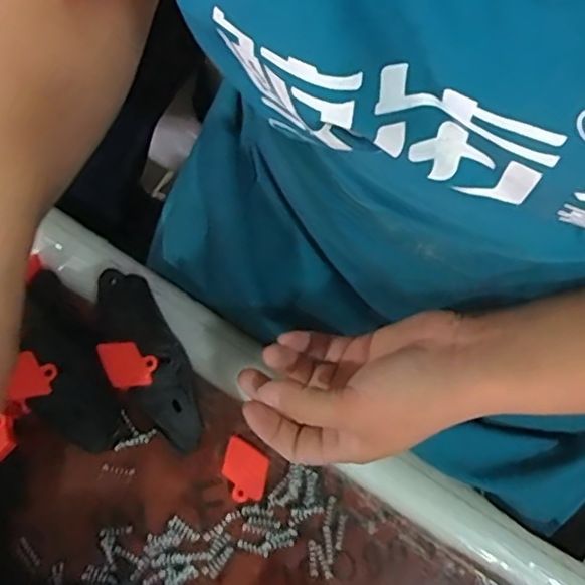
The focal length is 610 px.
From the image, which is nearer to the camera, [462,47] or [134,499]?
[462,47]

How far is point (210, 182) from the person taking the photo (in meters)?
0.440

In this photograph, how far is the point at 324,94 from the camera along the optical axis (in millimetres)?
199

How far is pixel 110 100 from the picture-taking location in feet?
1.158

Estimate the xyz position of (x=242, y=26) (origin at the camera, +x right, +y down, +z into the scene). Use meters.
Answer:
(-0.017, -0.090, 0.207)

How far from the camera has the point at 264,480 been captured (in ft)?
1.354

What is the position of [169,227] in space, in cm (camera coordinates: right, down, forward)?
(-9.8, -5.1, 48.2)

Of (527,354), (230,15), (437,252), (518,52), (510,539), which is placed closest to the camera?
(518,52)

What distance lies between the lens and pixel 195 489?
1.368ft

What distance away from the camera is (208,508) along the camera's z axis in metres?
0.415

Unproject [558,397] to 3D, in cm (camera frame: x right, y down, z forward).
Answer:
(12.7, 5.0, 29.2)

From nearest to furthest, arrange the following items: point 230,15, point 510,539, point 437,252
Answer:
point 230,15 → point 437,252 → point 510,539

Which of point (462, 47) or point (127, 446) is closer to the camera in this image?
point (462, 47)

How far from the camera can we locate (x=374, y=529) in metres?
0.409

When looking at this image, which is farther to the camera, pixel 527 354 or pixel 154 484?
pixel 154 484

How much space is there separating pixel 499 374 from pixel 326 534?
186 mm

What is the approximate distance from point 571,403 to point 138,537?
287 millimetres

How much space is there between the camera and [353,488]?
0.418m

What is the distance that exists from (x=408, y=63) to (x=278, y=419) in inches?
8.44

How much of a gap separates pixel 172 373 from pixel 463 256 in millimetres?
202

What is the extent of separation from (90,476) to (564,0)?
15.49 inches

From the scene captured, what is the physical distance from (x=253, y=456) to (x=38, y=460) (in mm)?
150

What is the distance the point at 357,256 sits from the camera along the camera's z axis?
362 mm
